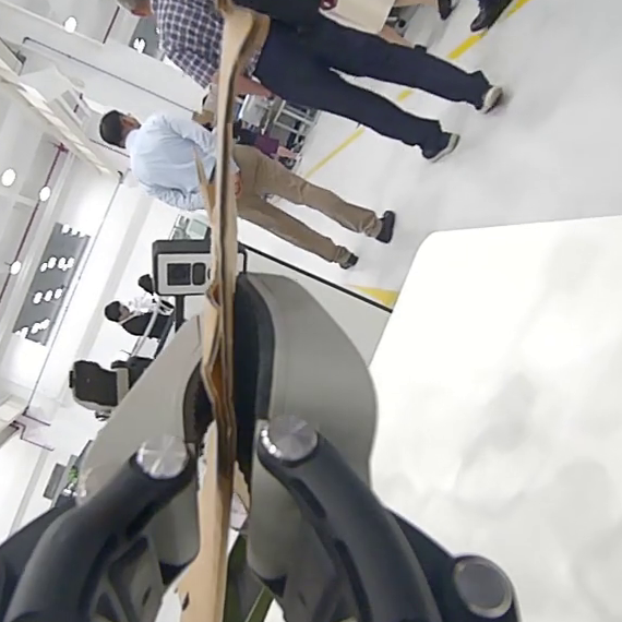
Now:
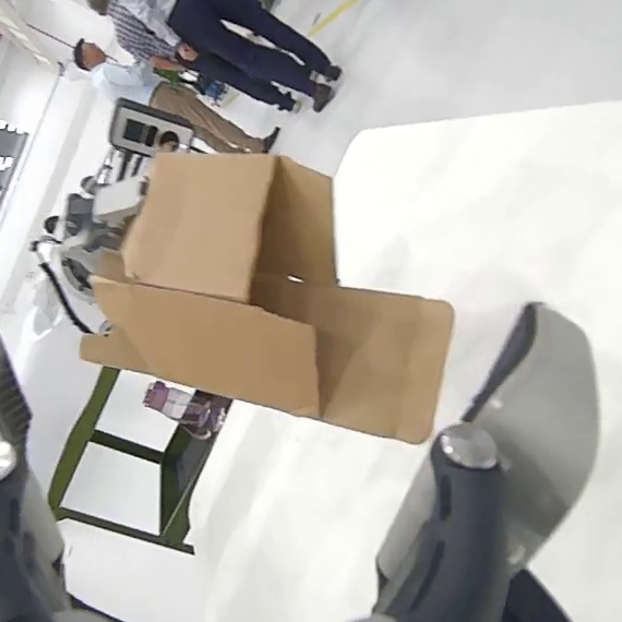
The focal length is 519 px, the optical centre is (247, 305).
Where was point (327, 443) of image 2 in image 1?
hidden
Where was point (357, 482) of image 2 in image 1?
out of view
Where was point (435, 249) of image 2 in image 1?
[529, 368]
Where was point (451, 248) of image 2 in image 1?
[548, 368]
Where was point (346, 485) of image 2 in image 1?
out of view
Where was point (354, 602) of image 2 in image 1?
out of view
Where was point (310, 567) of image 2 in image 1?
out of view
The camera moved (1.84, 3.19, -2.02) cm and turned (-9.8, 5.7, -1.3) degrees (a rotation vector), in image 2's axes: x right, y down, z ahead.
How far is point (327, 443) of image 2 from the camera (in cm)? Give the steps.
Same point in image 1: hidden, so can't triangulate
Estimated depth ≈ 47.9 cm
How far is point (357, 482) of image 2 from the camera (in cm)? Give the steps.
Same point in image 1: out of view, so can't triangulate
Estimated depth ≈ 41.9 cm
